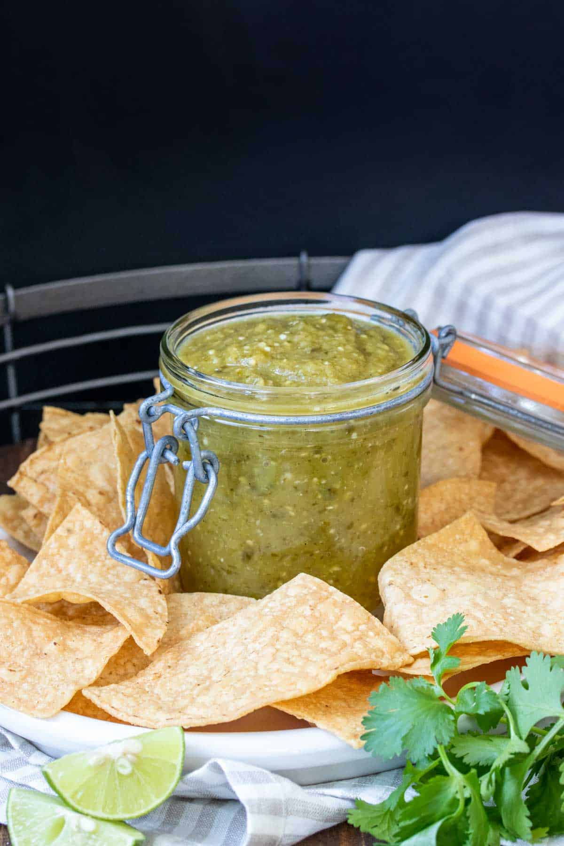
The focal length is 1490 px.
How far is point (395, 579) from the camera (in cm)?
49.4
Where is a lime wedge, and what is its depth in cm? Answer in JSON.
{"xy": [121, 775], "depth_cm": 42.7}
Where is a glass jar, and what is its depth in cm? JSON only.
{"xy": [302, 465], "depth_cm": 48.8}
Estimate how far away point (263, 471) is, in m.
0.491
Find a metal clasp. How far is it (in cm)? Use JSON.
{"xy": [154, 458], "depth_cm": 47.9}
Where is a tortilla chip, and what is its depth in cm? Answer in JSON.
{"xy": [254, 660], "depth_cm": 45.6}
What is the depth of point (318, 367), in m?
0.493
